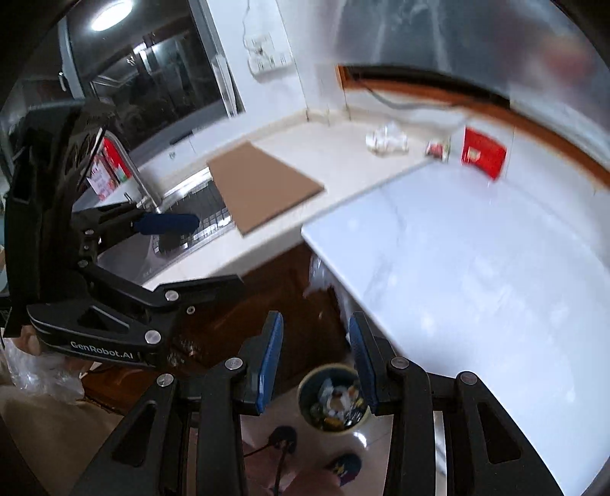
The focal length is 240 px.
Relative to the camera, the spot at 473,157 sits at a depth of 17 inches.
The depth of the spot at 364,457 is 28 inches.
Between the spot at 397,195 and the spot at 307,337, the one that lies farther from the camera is the spot at 307,337.
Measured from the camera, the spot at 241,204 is 22 inches away.
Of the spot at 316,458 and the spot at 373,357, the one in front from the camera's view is the spot at 373,357.
